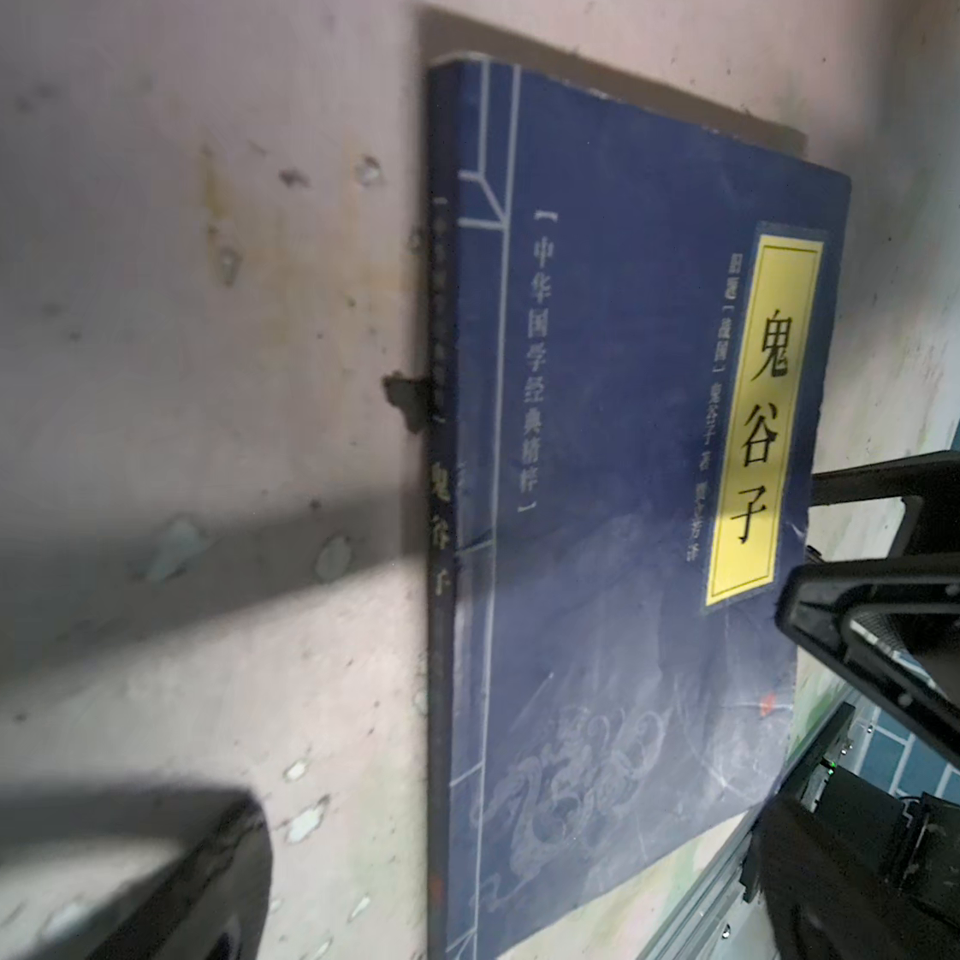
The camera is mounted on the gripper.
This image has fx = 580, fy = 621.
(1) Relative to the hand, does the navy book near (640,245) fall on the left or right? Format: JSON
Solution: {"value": "right"}
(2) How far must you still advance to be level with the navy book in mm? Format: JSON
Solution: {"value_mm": 50}
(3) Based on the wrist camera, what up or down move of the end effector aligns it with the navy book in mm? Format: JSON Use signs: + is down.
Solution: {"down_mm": -77}
